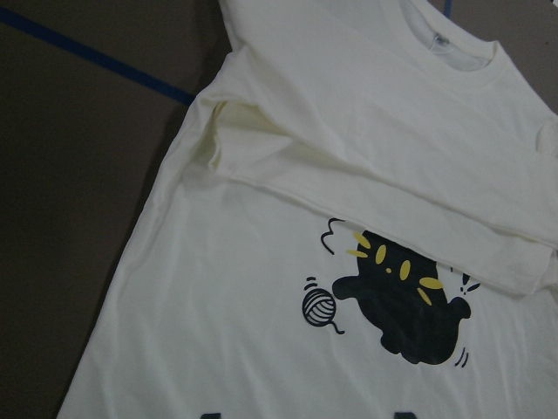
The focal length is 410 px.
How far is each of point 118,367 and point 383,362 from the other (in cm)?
21.7

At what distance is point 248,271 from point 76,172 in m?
0.139

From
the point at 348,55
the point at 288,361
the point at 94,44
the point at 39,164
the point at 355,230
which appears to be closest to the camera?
the point at 39,164

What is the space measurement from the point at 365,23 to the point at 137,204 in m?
0.289

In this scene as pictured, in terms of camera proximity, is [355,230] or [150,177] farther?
[355,230]

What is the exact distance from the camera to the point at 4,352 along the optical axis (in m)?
0.234

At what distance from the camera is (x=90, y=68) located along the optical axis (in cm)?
27.8

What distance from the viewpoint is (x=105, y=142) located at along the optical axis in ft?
0.908

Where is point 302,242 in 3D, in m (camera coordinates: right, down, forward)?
(0.020, 0.025, 0.336)

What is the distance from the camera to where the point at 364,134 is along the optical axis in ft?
1.244

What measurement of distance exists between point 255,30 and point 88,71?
141mm

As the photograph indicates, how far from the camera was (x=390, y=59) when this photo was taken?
0.412m

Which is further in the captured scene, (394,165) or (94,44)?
(394,165)

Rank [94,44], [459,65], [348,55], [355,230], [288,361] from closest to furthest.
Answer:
[94,44], [288,361], [355,230], [348,55], [459,65]

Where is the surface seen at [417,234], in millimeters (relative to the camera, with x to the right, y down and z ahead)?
(133, 22, 391)

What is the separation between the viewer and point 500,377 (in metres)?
0.416

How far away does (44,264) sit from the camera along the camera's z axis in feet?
0.822

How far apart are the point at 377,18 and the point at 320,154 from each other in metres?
0.171

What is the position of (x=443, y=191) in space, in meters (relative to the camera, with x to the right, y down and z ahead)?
(0.168, -0.021, 0.415)

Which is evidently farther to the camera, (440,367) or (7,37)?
(440,367)

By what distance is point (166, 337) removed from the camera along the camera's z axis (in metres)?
0.276

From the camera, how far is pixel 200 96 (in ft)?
0.956

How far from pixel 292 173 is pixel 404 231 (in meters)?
0.127
